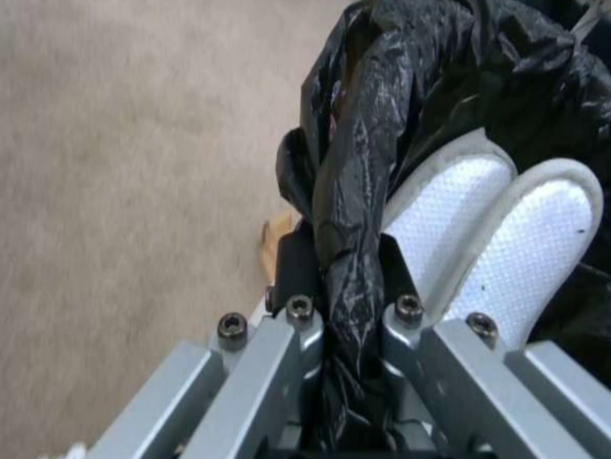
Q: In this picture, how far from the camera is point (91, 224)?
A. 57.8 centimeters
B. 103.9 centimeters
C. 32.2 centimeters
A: A.
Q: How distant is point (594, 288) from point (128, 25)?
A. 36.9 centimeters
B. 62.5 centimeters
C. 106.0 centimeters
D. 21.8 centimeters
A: C.
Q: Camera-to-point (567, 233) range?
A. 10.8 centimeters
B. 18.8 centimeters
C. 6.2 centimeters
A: B.
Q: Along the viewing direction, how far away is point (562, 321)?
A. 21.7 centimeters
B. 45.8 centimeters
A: A.
